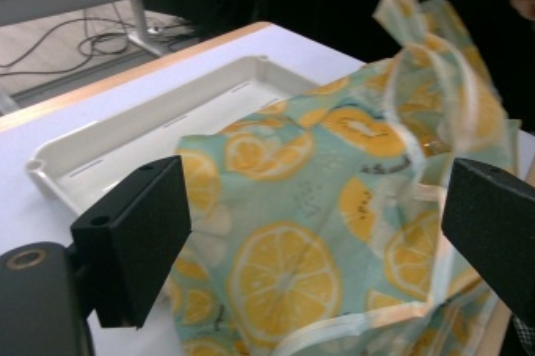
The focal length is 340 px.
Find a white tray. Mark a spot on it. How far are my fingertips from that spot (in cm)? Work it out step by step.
Where the fingertips would meet: at (323, 190), depth ≈ 11.2 cm
White tray: at (82, 162), depth ≈ 36.0 cm
Ahead = object depth - fingertip depth = 36.0 - 11.2 = 24.8 cm
Right of the fingertips ≈ -23.4 cm
Down from the fingertips ≈ -2.6 cm
Distance = √(ahead² + right² + down²) = √(24.8² + (-23.4)² + (-2.6)²) = 34.2 cm
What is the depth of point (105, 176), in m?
0.353
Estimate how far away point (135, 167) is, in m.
0.366
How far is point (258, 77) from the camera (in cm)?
50.8
